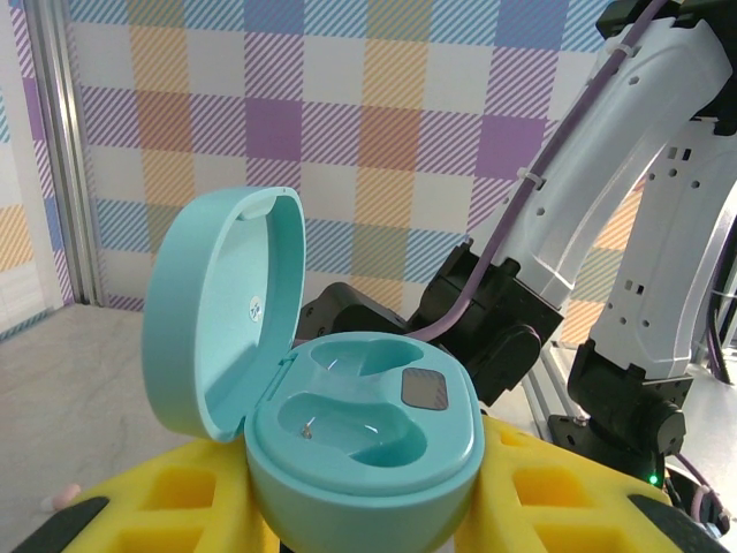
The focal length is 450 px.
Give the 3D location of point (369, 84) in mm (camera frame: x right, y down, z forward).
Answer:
(10, -278, 649)

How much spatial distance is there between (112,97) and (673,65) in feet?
2.42

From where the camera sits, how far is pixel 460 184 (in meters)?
0.68

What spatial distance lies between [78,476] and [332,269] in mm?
445

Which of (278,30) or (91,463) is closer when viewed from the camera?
(91,463)

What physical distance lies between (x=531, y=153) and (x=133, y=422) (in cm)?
62.0

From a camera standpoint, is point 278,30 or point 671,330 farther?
point 278,30

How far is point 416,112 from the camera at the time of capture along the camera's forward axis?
654 mm

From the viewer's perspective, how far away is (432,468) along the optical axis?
0.06 metres

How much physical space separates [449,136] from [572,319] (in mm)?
352

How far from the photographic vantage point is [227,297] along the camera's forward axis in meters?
0.09

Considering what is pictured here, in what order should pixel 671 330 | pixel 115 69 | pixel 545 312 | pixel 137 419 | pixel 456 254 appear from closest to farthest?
pixel 545 312 < pixel 456 254 < pixel 671 330 < pixel 137 419 < pixel 115 69

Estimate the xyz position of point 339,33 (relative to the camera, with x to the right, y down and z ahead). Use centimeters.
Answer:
(-3.2, -34.3, 63.2)

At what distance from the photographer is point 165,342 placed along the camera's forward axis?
0.189ft

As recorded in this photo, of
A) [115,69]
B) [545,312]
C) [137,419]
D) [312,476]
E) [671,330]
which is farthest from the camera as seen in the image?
[115,69]

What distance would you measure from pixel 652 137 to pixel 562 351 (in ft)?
1.62

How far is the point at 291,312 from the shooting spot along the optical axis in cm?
10.9

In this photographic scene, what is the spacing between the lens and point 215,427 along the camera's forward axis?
0.219 ft

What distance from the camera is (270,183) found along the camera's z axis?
716mm

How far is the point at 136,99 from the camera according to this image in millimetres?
697

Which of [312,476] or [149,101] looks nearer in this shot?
[312,476]

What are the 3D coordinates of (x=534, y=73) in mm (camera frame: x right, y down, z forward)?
(238, -282, 619)

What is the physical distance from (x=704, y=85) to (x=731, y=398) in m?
0.55
